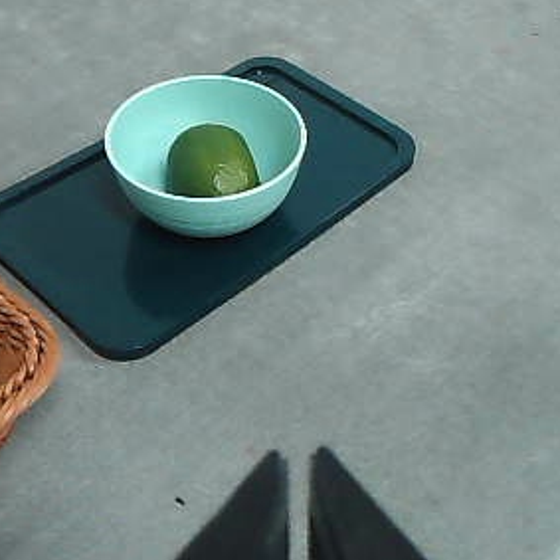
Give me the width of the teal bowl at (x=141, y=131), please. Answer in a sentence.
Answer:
The teal bowl at (x=141, y=131) is approximately 0.116m in width.
